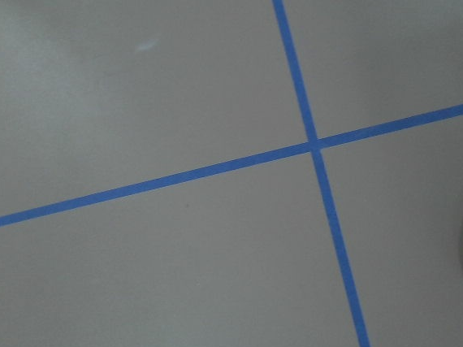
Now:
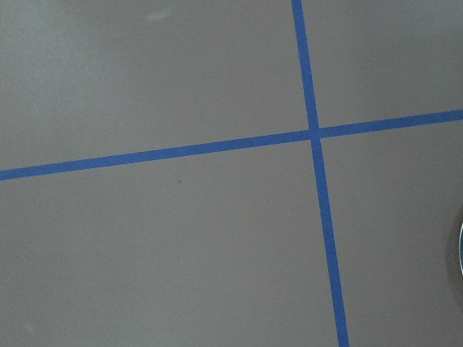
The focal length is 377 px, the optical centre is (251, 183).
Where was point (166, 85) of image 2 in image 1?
[163, 113]
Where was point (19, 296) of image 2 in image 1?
[48, 330]
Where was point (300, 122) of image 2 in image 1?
[299, 135]
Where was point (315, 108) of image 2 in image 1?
[312, 119]
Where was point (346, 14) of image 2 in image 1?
[333, 20]
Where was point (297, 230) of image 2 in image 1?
[307, 242]
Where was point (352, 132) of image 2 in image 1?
[351, 139]
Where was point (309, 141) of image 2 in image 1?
[309, 153]
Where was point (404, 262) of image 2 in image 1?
[416, 263]
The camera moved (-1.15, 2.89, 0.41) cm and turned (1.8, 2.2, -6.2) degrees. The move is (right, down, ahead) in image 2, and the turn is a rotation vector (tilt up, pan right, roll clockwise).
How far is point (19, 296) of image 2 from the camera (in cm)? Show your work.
Match in image 1: (48, 330)
Lens distortion: small
Corrected for the turn = (48, 330) rotated by (-1.8, -2.2, 6.2) degrees = (10, 323)
Disparity in y = 323 - 296 = 27 px
Pixels from centre = 323 - 183 = 140 px
Depth = (focal length × move down - pixels from centre × move ahead) / disparity = (377 × 2.89 - 140 × 0.41) / 27 = (1089.53 - 57.4) / 27 = 1032.13 / 27 = 38.2 cm
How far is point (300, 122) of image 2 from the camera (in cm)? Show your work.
Match in image 1: (299, 135)
Lens distortion: small
Corrected for the turn = (299, 135) rotated by (-1.8, -2.2, 6.2) degrees = (288, 152)
Disparity in y = 152 - 122 = 30 px
Pixels from centre = 152 - 183 = -31 px
Depth = (focal length × move down - pixels from centre × move ahead) / disparity = (377 × 2.89 - (-31) × 0.41) / 30 = (1089.53 - (-12.71)) / 30 = 1102.24 / 30 = 36.7 cm
